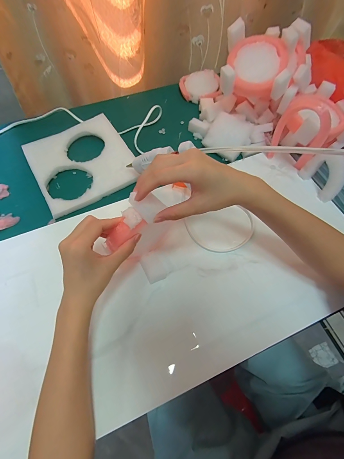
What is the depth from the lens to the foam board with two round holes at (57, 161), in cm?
44.1
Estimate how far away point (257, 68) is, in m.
0.400
